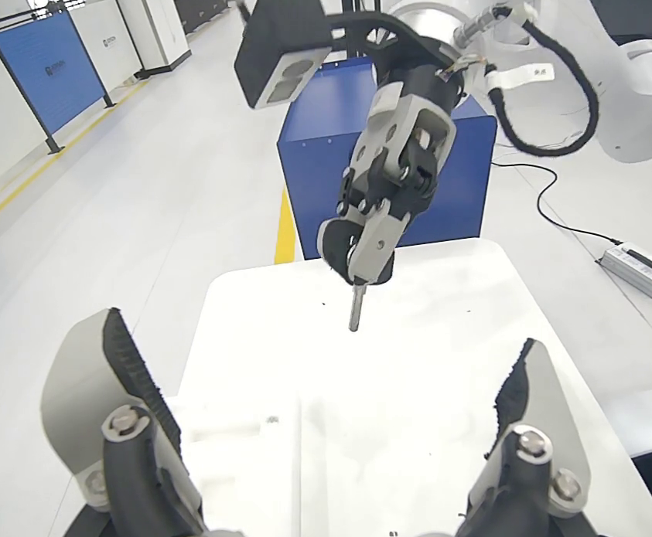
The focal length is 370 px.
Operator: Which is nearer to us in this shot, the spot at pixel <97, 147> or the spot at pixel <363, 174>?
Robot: spot at pixel <363, 174>
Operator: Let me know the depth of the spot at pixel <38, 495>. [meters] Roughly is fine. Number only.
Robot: 1.1
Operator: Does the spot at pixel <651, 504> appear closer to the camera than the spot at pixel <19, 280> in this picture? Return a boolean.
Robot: true
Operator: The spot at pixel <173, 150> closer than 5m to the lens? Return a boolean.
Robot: true
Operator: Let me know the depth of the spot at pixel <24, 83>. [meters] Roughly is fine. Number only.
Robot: 3.4
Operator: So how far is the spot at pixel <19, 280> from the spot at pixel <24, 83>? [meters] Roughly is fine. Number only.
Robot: 2.5
